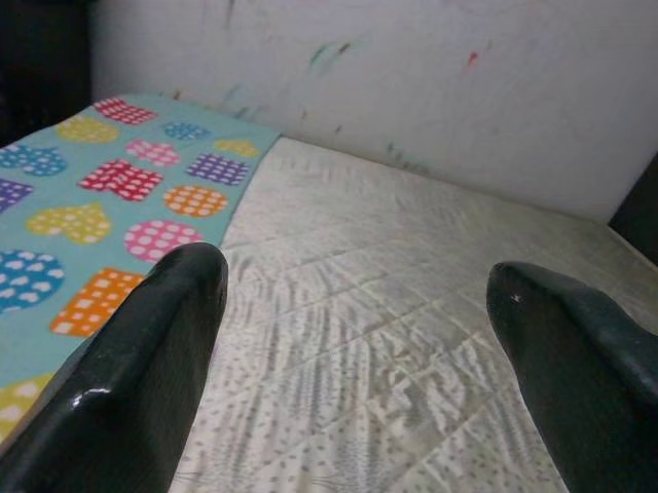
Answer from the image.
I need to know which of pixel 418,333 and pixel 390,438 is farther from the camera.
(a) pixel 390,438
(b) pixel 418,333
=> b
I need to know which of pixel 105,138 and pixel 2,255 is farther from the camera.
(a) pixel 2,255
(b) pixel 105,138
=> b
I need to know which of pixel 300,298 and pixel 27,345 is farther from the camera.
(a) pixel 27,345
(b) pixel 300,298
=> b
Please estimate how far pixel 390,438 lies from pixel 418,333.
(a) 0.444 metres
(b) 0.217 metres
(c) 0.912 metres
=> b
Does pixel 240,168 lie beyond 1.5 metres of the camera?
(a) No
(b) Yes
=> a
